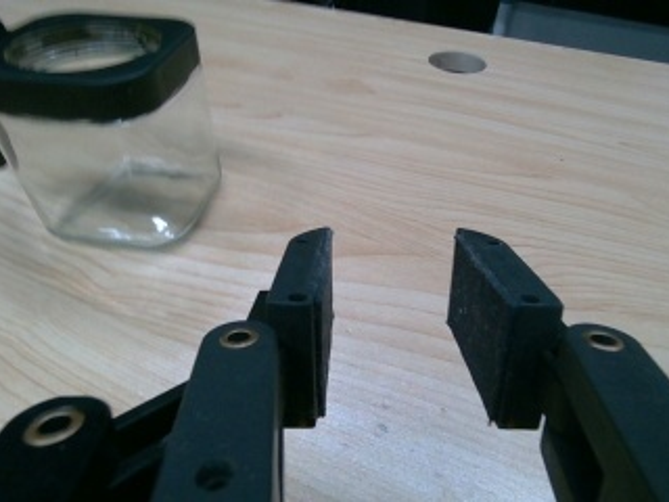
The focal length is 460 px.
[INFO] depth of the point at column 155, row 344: 17.7 centimeters.
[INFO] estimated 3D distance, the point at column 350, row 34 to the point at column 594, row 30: 126.2 centimeters.
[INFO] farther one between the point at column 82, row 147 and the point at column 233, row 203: The point at column 233, row 203.
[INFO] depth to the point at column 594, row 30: 132.4 centimeters.
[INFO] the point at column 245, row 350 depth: 6.8 centimeters.
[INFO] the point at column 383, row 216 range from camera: 23.4 centimeters.
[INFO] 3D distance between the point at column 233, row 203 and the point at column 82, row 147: 7.8 centimeters.
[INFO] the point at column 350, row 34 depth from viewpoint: 43.4 centimeters.
